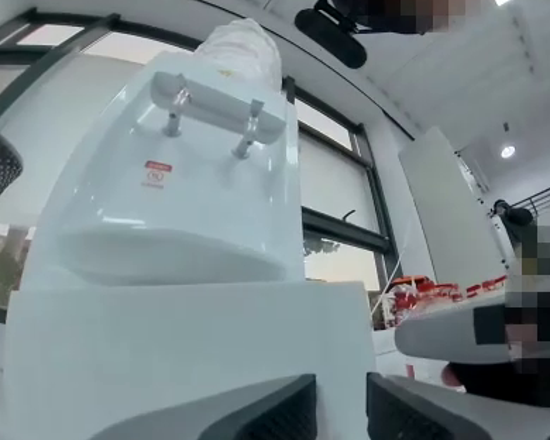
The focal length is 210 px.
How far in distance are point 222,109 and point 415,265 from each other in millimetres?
1418

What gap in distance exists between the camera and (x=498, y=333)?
4.8 cm

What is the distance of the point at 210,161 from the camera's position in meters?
0.320

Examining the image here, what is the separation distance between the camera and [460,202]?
105.2cm

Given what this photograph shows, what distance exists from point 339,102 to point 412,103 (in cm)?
95.8

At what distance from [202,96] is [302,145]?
128.2 cm

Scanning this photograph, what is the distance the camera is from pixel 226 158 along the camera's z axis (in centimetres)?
33.6

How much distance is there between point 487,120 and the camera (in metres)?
1.971

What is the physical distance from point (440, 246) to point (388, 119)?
168.9cm

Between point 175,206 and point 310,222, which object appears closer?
point 175,206

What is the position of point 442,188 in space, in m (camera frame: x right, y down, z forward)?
(1.123, -0.285, 1.200)

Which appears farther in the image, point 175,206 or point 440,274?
point 440,274

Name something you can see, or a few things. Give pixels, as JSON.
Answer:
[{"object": "white door panel", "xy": [192, 336]}]

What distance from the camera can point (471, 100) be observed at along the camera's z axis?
73.66 inches

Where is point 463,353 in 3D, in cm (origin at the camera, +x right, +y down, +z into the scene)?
(8.9, 6.1, 6.1)

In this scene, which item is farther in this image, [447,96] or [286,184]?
[447,96]

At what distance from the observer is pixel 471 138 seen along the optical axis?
2.249 meters

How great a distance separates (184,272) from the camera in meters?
0.179
